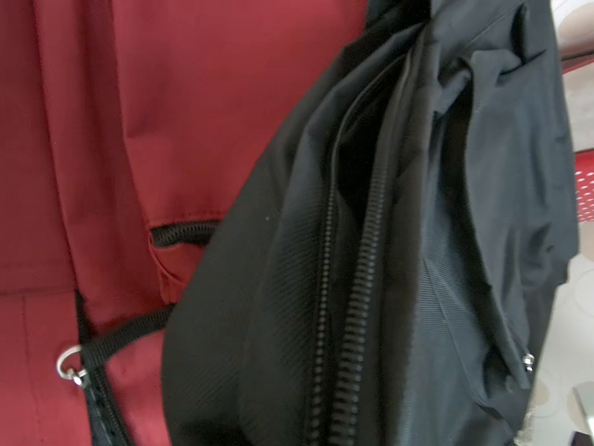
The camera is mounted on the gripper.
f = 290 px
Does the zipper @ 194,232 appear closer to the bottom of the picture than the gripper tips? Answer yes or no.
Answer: No
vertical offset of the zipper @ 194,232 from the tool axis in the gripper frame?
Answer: Up by 3.7 centimeters
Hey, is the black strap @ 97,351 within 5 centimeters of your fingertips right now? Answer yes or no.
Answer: No
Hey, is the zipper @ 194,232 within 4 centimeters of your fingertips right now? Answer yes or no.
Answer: No
